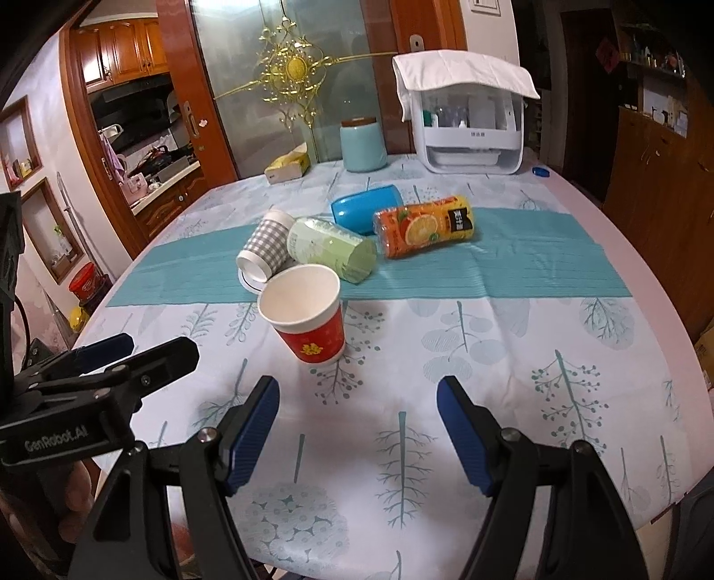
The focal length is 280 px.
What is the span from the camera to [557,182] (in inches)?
19.22

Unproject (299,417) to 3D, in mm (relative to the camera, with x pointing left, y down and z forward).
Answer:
(51, 97, 221)

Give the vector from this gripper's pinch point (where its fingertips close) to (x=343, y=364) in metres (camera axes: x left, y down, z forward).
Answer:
(0.015, 0.018, 0.126)

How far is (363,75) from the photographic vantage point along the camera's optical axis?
58.1 cm

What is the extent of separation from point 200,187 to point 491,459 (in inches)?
84.69

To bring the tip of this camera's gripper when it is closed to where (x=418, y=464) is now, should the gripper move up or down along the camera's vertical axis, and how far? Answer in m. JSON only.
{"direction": "down", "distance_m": 0.083}

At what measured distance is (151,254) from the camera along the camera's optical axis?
0.549 meters

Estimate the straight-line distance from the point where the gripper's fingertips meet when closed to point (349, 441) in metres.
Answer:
0.102

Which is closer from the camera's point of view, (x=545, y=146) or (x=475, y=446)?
(x=475, y=446)

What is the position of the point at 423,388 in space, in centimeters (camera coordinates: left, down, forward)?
(-5.7, 7.0, 22.4)

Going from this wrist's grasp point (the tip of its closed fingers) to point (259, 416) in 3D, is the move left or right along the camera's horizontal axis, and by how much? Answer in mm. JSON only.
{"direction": "left", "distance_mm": 38}

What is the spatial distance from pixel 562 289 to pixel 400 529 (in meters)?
0.313

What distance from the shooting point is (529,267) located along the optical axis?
0.304 m

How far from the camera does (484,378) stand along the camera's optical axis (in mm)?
218

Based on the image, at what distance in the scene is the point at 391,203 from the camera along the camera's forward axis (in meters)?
0.366

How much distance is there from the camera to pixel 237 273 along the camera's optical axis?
39.6cm

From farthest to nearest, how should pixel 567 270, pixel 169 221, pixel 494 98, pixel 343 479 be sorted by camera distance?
1. pixel 169 221
2. pixel 494 98
3. pixel 567 270
4. pixel 343 479

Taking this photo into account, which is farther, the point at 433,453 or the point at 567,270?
the point at 567,270

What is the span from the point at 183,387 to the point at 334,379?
0.182m

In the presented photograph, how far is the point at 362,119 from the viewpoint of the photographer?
0.547m

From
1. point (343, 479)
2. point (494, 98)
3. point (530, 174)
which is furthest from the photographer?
point (530, 174)

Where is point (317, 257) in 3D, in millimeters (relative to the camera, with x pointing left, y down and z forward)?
(48, -59, 318)

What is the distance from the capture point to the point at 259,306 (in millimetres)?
216

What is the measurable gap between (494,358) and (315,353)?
0.166 metres

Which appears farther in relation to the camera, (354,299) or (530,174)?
(530,174)

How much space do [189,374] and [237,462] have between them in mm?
258

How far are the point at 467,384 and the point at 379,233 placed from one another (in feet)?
0.700
